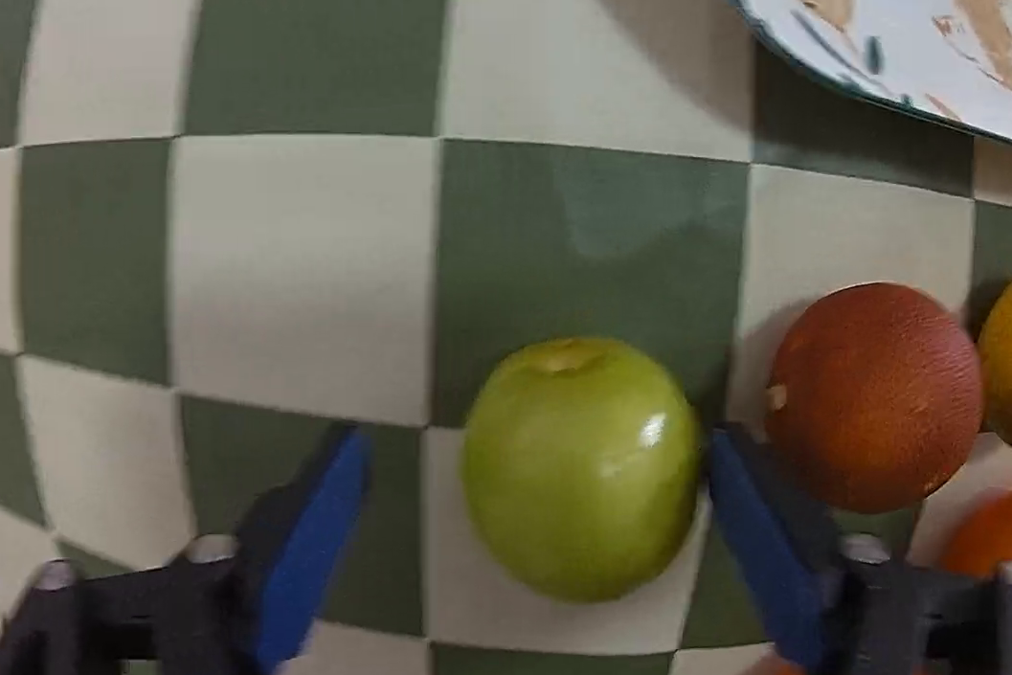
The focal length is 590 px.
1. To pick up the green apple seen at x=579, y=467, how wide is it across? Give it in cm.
4.8 cm
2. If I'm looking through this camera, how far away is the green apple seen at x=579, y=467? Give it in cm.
10.2 cm
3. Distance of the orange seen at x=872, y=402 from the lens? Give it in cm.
10.1 cm
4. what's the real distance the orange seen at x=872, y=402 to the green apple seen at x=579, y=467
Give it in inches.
2.4 in
